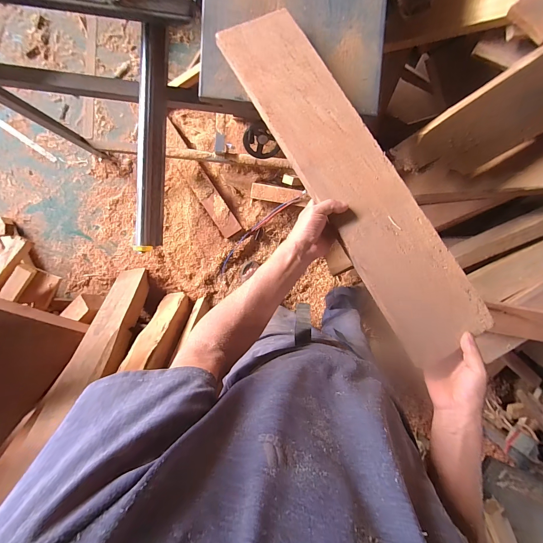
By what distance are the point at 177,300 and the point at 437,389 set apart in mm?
1045

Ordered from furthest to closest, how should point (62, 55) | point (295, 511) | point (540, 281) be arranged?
1. point (62, 55)
2. point (540, 281)
3. point (295, 511)

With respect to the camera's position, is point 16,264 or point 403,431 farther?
point 16,264

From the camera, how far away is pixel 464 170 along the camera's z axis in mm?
785

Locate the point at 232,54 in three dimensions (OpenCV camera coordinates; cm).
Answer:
(-7.7, -43.7, 53.6)

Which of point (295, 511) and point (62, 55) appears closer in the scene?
point (295, 511)

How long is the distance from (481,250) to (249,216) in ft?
3.003

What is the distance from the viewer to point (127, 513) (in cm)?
16.3

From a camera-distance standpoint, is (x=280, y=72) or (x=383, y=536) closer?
(x=383, y=536)

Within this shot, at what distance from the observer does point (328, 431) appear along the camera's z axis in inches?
11.62

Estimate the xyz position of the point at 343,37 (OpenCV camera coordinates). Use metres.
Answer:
(0.161, -0.525, 0.586)

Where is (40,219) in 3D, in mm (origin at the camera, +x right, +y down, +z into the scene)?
(-1017, -233, 1245)

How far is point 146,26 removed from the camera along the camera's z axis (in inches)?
23.35

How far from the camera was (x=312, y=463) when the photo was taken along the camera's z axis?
24.5cm

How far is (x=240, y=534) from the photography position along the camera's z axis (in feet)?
0.592

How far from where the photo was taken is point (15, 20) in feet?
3.853

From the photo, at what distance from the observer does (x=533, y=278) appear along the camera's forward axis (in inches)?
33.56

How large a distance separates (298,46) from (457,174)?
0.598 m

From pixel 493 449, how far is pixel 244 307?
1.304 m

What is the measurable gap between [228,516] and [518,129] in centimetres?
100.2

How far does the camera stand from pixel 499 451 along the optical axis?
1.067 metres

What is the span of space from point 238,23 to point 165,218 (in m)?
0.886

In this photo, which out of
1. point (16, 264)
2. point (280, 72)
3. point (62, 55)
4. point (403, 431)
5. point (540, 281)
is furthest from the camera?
point (62, 55)
